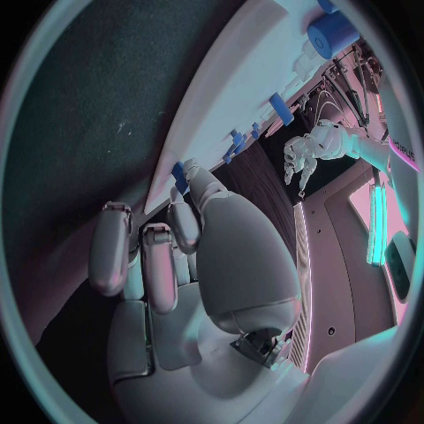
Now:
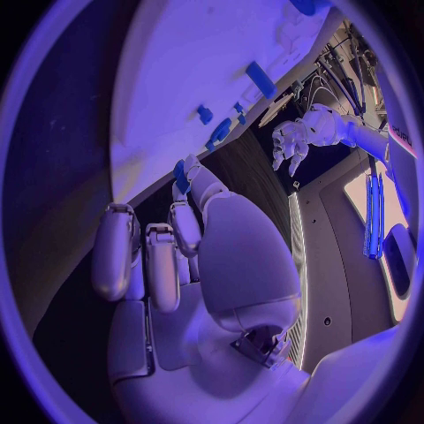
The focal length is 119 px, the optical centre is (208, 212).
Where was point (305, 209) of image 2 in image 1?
[310, 219]
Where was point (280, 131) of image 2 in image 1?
[291, 146]
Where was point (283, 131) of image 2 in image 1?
[293, 146]
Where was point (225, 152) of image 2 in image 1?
[234, 162]
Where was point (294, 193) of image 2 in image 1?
[299, 203]
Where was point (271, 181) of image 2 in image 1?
[277, 190]
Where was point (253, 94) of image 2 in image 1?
[268, 113]
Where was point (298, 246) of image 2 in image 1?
[303, 258]
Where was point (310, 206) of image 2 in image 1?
[315, 216]
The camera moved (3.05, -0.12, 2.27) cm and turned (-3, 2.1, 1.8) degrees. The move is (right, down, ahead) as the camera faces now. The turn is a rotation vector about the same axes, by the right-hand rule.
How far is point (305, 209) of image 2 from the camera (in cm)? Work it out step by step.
Match in image 1: (310, 219)
Lens distortion: too large to triangulate
Estimated depth ≈ 195.7 cm
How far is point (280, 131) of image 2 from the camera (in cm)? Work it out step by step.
Match in image 1: (291, 146)
Lens distortion: too large to triangulate
Estimated depth ≈ 30.4 cm
